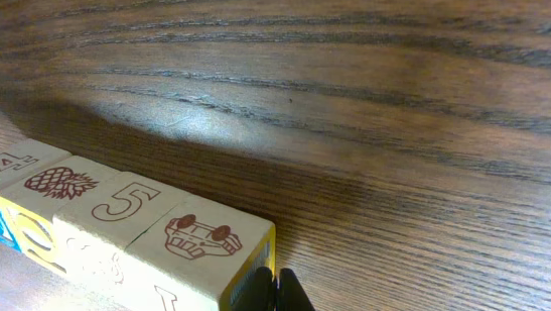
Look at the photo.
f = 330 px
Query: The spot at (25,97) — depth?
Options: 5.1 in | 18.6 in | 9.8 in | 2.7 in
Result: 5.1 in
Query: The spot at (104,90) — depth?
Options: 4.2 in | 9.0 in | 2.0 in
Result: 4.2 in
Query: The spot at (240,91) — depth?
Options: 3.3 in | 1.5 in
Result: 3.3 in
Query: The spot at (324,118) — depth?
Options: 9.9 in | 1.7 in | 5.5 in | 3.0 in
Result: 3.0 in
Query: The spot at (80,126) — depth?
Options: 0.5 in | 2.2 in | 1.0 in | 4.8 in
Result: 4.8 in
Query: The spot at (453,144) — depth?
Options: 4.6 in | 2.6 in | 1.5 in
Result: 2.6 in
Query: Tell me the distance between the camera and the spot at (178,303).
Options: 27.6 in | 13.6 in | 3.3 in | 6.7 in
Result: 3.3 in
